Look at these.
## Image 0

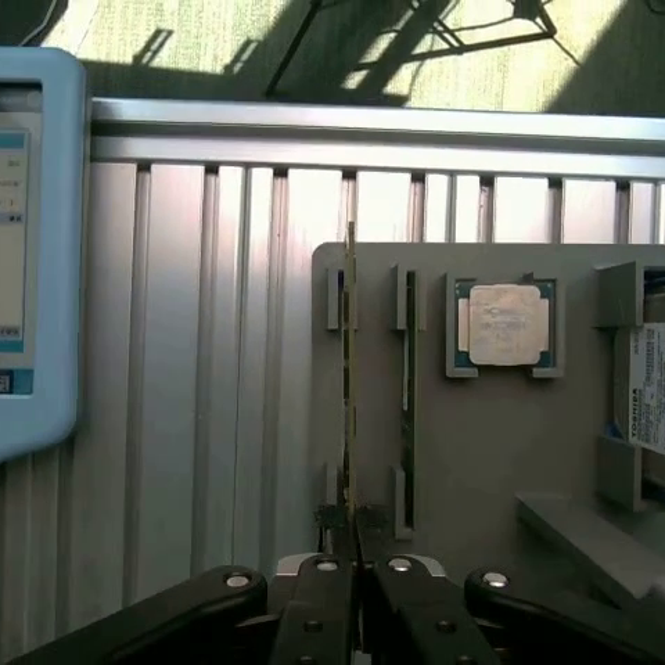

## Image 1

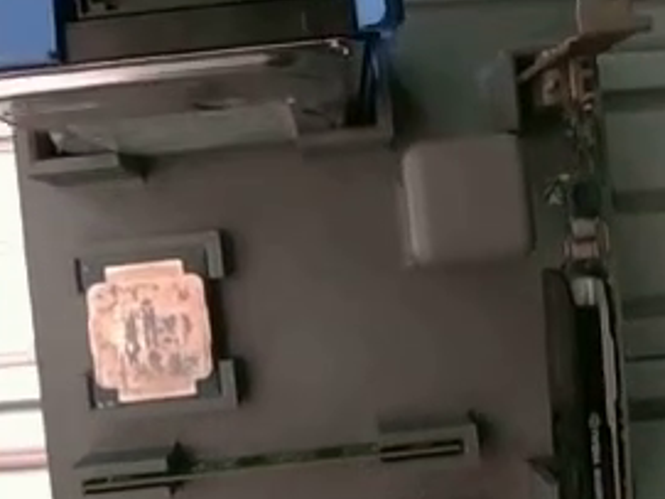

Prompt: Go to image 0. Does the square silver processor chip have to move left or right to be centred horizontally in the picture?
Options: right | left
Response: left

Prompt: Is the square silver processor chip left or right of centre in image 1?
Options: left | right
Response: left

